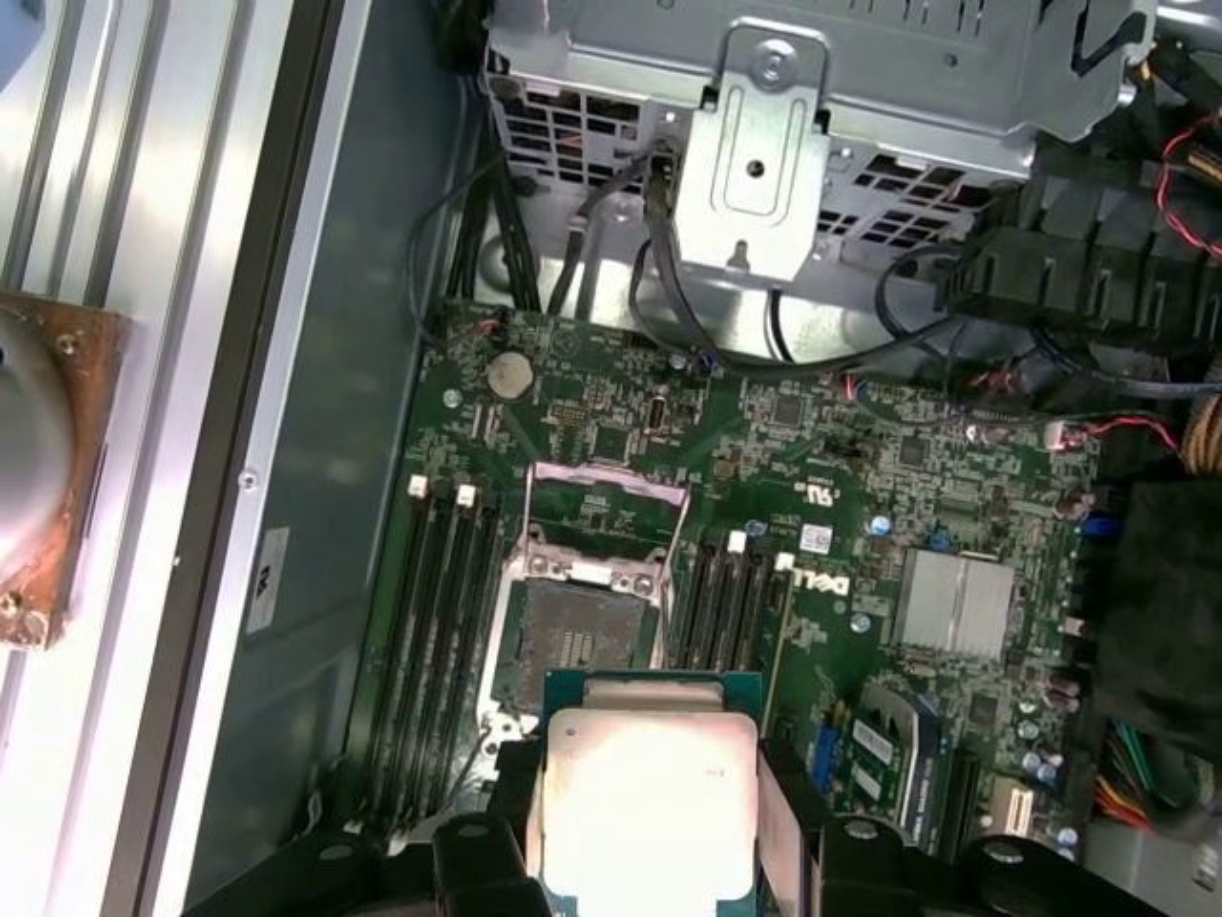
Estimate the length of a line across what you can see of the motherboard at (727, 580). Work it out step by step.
Real size ≈ 30.1 cm
Edge pixels: (385, 564), (1066, 597)
Size in pixels = sqrt((1066 - 385)^2 + (597 - 564)^2) = 682 px
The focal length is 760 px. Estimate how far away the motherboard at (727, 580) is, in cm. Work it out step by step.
Distance = focal length * real size / size in pixels = 760 * 30.1 / 682 = 33.5 cm
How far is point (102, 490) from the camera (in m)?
0.35
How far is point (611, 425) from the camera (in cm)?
33.4
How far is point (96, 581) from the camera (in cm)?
34.8
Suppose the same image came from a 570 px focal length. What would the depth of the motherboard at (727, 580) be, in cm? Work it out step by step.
Distance = focal length * real size / size in pixels = 570 * 30.1 / 682 = 25.2 cm
